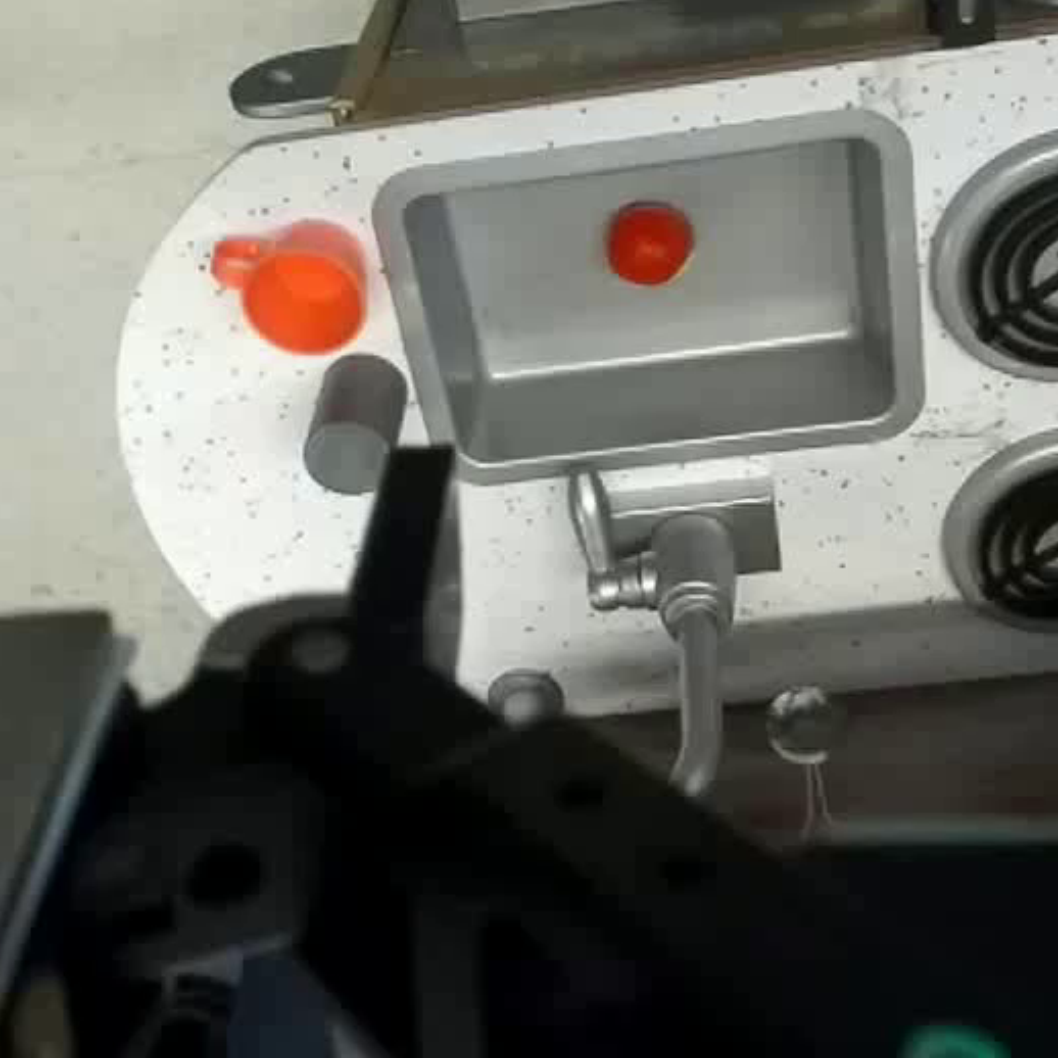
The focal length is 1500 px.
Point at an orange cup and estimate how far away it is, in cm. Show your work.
Location: (297, 268)
Edge pixels: (225, 286), (364, 286)
Size in the image = 364 - 225 = 139 px
True size ≈ 7.0 cm
Distance from the camera = focal length · true size / size in the image = 1500 · 7.0 / 139 = 75.5 cm
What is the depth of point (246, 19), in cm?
123.7
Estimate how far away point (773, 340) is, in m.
0.804
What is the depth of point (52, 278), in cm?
137.7
